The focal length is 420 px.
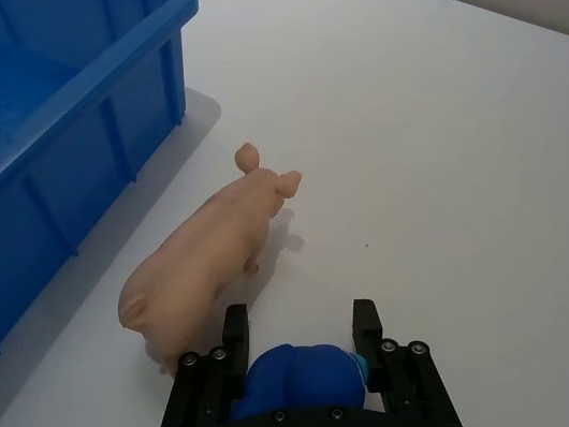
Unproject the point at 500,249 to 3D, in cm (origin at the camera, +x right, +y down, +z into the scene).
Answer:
(11.4, 1.9, 22.1)

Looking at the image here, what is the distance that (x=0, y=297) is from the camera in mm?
153

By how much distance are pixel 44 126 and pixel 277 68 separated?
0.185 meters

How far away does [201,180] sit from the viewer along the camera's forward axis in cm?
22.5

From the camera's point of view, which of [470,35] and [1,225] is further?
[470,35]

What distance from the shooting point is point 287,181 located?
17.3 centimetres

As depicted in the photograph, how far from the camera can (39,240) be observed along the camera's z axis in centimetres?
16.2

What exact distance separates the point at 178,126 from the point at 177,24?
68mm

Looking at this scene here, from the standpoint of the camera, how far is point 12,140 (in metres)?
0.133

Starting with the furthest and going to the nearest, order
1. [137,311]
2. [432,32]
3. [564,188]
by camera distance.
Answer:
[432,32] > [564,188] > [137,311]

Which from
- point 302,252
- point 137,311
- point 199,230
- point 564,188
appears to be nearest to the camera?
point 137,311

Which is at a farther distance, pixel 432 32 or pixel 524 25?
pixel 524 25

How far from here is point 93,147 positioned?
17.3cm

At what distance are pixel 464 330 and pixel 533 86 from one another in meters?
0.221

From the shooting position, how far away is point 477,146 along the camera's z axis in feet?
0.878

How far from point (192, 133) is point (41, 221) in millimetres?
106

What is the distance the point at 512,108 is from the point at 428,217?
13.1cm

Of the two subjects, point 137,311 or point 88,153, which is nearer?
point 137,311

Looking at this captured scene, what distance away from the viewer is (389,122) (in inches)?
10.67

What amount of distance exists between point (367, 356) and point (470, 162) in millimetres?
160

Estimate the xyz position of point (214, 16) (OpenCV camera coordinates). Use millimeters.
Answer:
(-53, -150, 320)

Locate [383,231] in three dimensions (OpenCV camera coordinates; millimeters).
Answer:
(52, 9, 220)

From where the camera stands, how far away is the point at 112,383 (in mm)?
162
